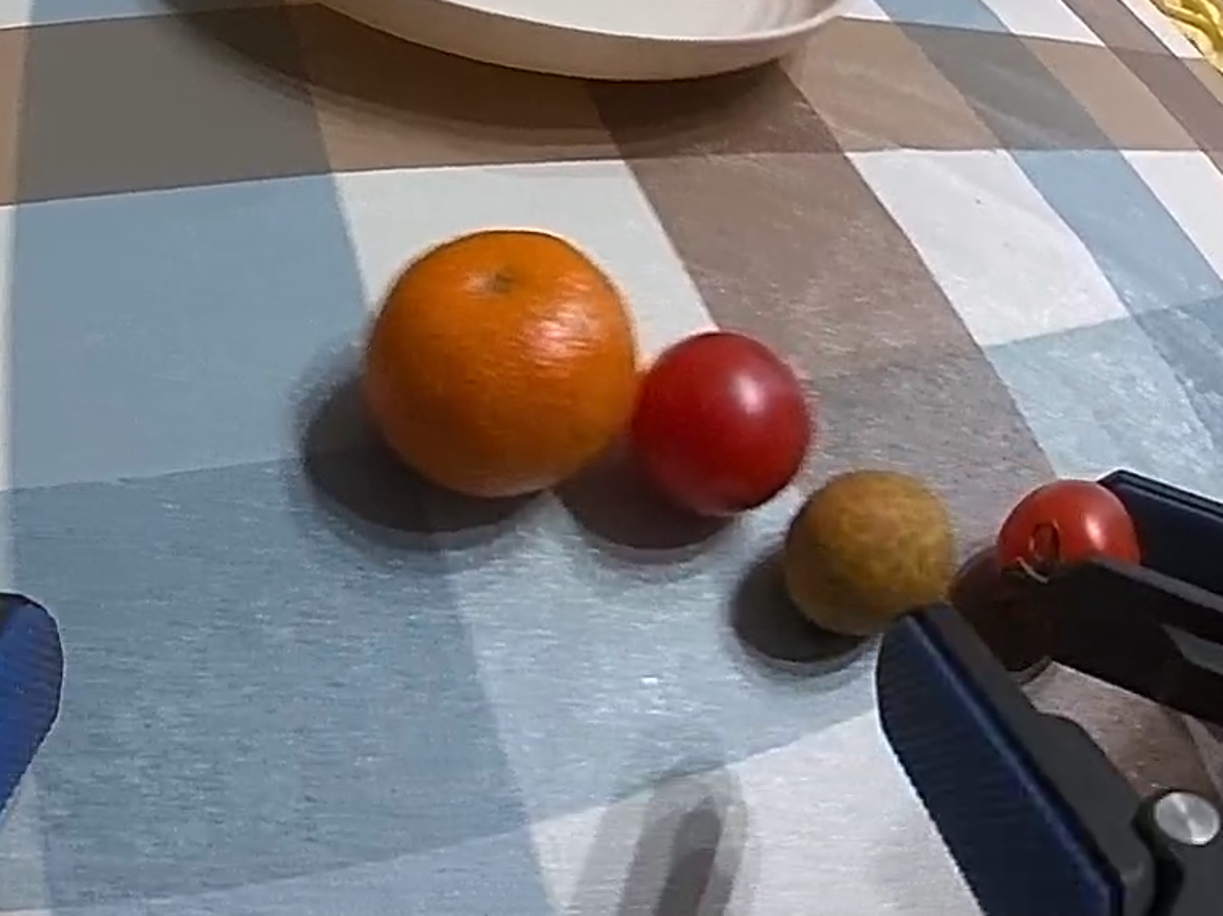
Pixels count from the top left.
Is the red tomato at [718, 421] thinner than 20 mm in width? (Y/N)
N
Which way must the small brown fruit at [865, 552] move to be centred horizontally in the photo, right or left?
left
